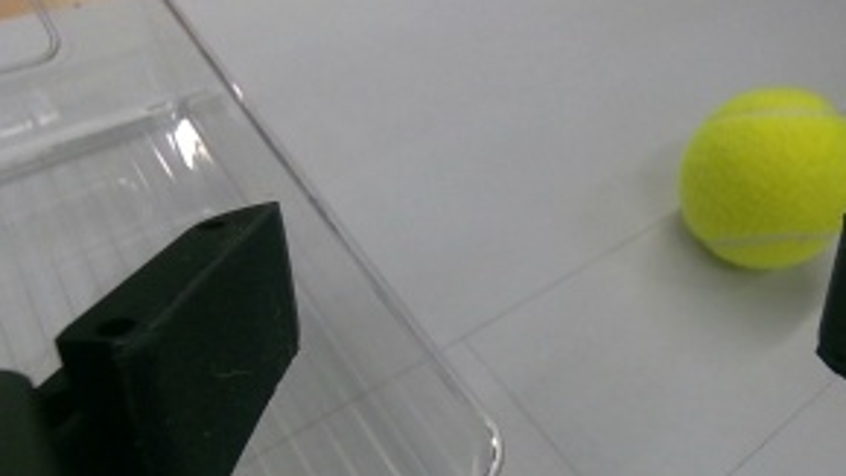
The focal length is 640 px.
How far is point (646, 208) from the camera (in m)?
0.27
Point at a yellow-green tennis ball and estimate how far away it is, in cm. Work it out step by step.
Position in the image: (774, 173)
Opposite edges: (719, 259), (819, 97)
Size in pixels = sqrt((819 - 719)^2 + (259 - 97)^2) = 190 px
Real size: about 6.6 cm
Distance from the camera = focal length * real size / size in pixels = 640 * 6.6 / 190 = 22.2 cm
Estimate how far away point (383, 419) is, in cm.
20.5
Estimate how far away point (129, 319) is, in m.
0.07
